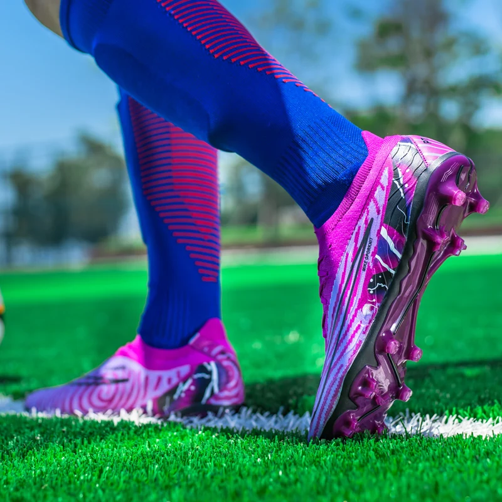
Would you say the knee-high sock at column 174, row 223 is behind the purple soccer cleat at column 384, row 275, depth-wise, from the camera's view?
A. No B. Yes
B
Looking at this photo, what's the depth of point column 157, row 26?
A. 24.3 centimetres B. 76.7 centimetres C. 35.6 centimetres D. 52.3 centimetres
B
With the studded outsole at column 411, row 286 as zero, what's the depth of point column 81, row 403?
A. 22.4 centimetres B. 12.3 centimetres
A
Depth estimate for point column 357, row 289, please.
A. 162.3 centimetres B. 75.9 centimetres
B
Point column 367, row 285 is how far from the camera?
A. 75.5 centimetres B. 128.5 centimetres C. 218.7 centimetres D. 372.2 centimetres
A
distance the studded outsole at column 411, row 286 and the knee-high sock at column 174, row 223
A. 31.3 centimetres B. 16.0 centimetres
A
